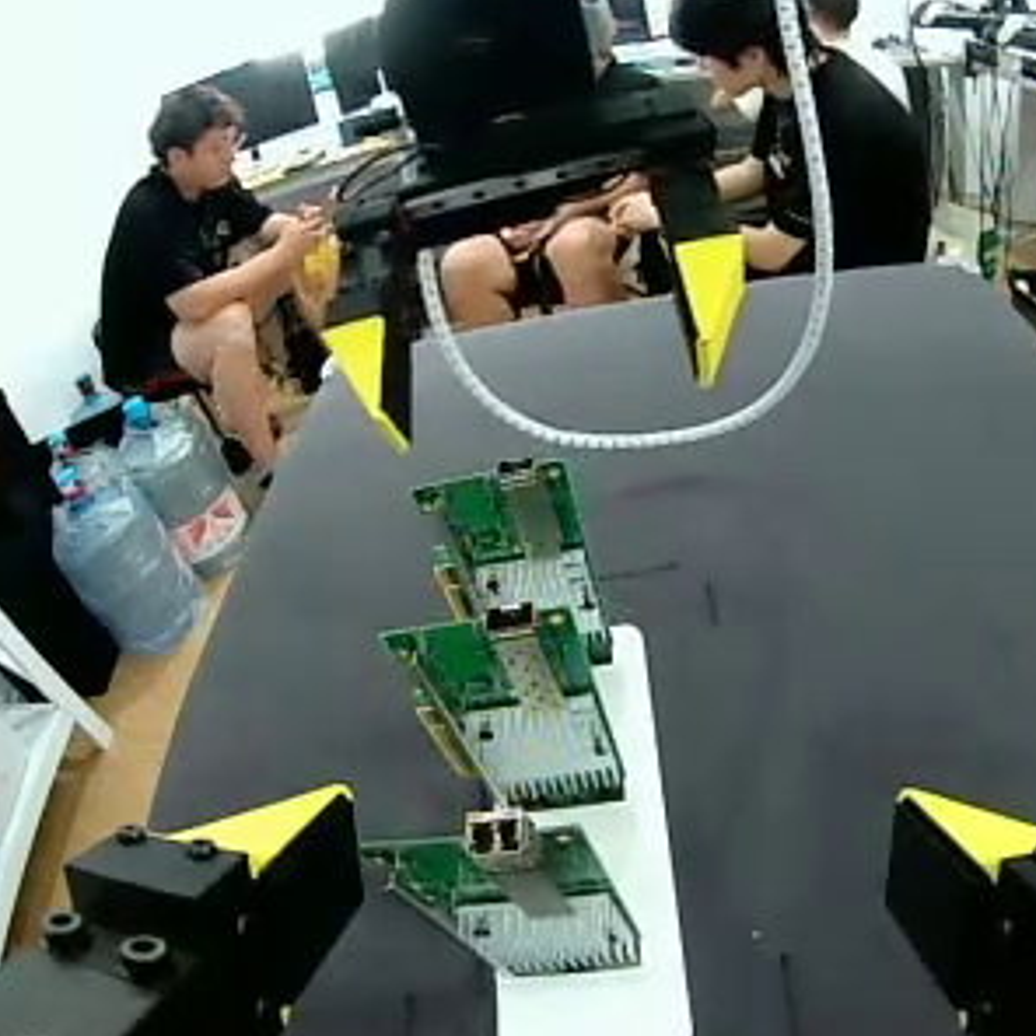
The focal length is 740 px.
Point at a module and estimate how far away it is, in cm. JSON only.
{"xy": [509, 516], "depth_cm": 29.8}
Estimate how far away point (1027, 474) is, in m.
0.45
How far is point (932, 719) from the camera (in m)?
0.34
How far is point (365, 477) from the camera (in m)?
0.57
